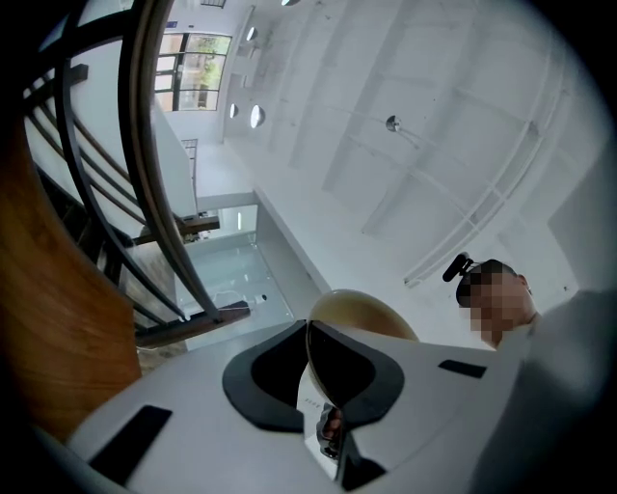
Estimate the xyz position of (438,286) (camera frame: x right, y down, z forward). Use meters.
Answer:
(1.924, 0.550, 1.674)

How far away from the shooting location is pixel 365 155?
2.387 meters

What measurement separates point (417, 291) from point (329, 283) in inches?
59.56

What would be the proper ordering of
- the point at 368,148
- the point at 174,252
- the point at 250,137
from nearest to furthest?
the point at 174,252, the point at 368,148, the point at 250,137

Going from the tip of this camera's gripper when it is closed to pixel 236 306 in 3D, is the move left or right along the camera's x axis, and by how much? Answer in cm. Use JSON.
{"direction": "left", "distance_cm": 66.7}

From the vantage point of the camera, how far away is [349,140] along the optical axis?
2.549m

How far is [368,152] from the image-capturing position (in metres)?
2.322

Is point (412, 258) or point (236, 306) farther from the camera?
point (412, 258)

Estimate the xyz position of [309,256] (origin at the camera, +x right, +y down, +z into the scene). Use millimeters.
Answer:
(38, 97, 1862)

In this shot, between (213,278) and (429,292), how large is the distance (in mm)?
4395

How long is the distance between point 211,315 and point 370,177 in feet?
10.066

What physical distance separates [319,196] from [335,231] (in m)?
1.146

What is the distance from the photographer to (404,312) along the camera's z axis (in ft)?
5.528

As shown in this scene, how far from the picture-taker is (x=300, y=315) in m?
3.199

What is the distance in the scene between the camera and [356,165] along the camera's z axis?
8.559ft

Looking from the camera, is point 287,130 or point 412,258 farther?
point 287,130

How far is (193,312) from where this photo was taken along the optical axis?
2.833ft

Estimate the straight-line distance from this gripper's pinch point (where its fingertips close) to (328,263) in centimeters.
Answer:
177.9

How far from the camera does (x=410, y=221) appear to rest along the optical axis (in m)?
2.030

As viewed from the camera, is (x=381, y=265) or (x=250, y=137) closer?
(x=381, y=265)

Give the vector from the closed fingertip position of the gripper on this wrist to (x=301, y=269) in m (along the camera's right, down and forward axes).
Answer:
(-0.152, 0.480, 3.531)

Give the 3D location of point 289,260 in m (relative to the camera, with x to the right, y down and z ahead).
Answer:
(-0.461, 0.331, 3.845)

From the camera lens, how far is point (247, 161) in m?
3.474

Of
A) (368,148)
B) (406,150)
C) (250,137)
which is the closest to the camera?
(406,150)

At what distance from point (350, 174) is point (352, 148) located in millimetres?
546

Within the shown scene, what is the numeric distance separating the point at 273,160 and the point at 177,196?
3323 mm

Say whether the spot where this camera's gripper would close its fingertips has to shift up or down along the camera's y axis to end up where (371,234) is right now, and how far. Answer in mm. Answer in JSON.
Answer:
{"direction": "up", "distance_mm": 319}
